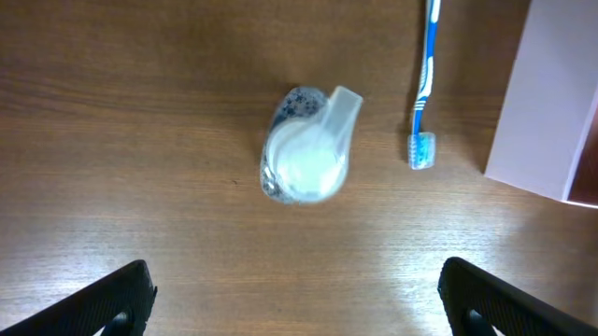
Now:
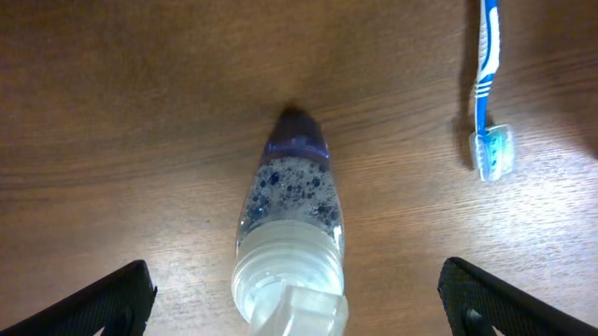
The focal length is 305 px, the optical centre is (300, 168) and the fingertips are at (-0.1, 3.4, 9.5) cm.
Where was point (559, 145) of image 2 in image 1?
[459, 157]
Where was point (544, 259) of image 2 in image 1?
[446, 244]
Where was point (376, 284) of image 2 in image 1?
[326, 245]
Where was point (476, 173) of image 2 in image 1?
[409, 165]
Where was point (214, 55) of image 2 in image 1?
[253, 38]
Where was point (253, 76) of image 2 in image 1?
[276, 59]
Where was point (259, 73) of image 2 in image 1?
[280, 59]
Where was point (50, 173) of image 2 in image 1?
[86, 92]
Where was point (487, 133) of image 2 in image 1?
[419, 133]
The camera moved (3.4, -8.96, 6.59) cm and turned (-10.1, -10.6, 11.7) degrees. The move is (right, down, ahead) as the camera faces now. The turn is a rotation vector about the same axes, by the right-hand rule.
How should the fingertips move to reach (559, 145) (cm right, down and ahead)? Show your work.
In image 1: (459, 157)
Lens distortion: small
With the camera's turn undone = (459, 157) rotated by (10.1, 10.6, -11.7) degrees = (534, 53)
Disparity in y = 53 - 145 = -92 px
Pixels from centre = 53 - 168 = -115 px
Depth = (focal length × move down - pixels from centre × move ahead) / disparity = (305 × (-8.96) - (-115) × 6.59) / (-92) = (-2732.8 - (-757.85)) / (-92) = -1974.95 / (-92) = 21.5 cm
Right of the camera ≈ 18.6 cm
Down from the camera ≈ -1.7 cm
From the fingertips = (right, down, depth) - fingertips = (18.6, -1.7, 21.5) - (-0.1, 3.4, 9.5) = (18.7, -5.1, 12.0) cm
Would the fingertips close on that exact spot? no
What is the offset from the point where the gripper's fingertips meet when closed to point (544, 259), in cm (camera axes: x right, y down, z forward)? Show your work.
In image 1: (446, 244)
Lens distortion: small
With the camera's turn undone = (446, 244) rotated by (10.1, 10.6, -11.7) degrees = (527, 155)
Disparity in y = 155 - 259 = -104 px
Pixels from centre = 155 - 168 = -13 px
Depth = (focal length × move down - pixels from centre × move ahead) / disparity = (305 × (-8.96) - (-13) × 6.59) / (-104) = (-2732.8 - (-85.67)) / (-104) = -2647.13 / (-104) = 25.5 cm
Right of the camera ≈ 20.8 cm
Down from the camera ≈ 7.8 cm
From the fingertips = (right, down, depth) - fingertips = (20.8, 7.8, 25.5) - (-0.1, 3.4, 9.5) = (20.9, 4.4, 16.0) cm
Would the fingertips close on that exact spot? no
